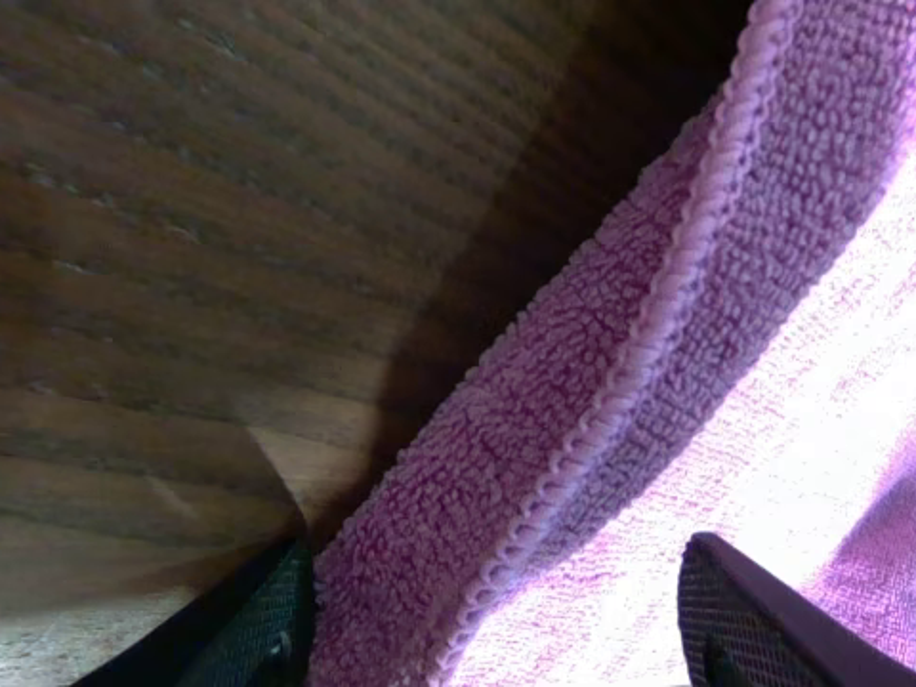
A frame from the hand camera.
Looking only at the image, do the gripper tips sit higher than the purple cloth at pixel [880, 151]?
No.
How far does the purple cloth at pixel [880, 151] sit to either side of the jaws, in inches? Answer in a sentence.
Laterally, the purple cloth at pixel [880, 151] lies away from the gripper tips by 1.8 in right.
